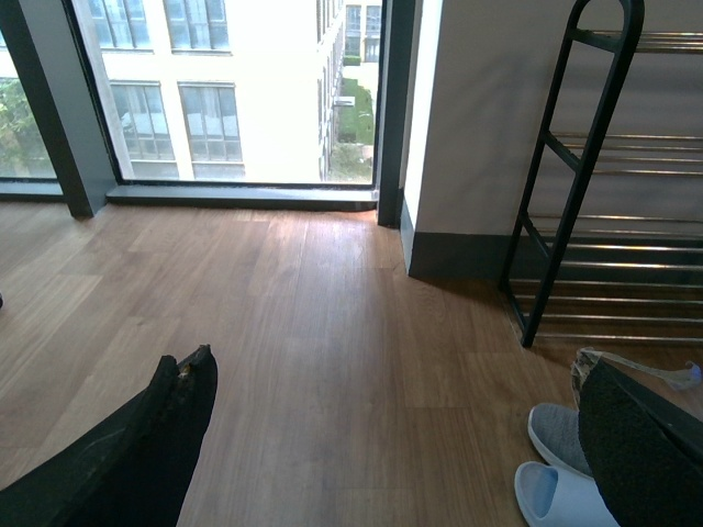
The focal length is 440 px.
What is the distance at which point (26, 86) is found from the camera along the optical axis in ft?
3.620

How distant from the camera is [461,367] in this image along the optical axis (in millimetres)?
763

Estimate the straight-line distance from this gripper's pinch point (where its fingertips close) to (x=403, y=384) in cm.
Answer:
65.4

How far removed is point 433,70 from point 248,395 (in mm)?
626

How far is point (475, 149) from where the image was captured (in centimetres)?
83.1

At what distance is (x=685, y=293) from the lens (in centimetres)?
94.1

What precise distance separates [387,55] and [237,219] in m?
0.588

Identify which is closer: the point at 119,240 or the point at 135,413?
the point at 135,413

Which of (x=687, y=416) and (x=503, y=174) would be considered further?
(x=503, y=174)

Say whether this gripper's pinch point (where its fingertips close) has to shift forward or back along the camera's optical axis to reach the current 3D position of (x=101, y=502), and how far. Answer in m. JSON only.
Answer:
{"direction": "back", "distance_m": 0.041}

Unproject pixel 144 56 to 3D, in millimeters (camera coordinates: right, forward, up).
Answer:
(-591, 1243, 611)

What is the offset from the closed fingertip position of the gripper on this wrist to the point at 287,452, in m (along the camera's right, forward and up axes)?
(-0.100, 0.523, -0.240)

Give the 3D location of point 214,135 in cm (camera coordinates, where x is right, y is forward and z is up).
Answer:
(-42.5, 136.1, 41.8)

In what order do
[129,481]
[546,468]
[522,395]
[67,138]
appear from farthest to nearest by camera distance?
[67,138] → [522,395] → [546,468] → [129,481]

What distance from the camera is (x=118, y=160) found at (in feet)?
4.485

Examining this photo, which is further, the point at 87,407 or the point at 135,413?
the point at 87,407

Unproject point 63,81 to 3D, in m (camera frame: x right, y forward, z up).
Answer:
(-0.761, 1.146, 0.497)

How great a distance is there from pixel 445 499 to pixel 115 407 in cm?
51.3

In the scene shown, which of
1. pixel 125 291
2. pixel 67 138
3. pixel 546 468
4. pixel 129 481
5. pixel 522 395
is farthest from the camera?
pixel 67 138

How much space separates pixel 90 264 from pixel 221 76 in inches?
25.18

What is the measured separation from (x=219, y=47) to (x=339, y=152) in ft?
1.463

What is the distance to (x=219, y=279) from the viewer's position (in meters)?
0.983

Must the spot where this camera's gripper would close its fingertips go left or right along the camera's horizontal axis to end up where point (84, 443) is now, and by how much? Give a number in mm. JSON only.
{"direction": "left", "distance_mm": 50}

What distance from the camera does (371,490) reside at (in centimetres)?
58.1

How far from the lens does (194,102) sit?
131.0 cm

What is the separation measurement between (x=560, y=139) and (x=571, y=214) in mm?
219

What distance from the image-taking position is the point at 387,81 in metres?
1.010
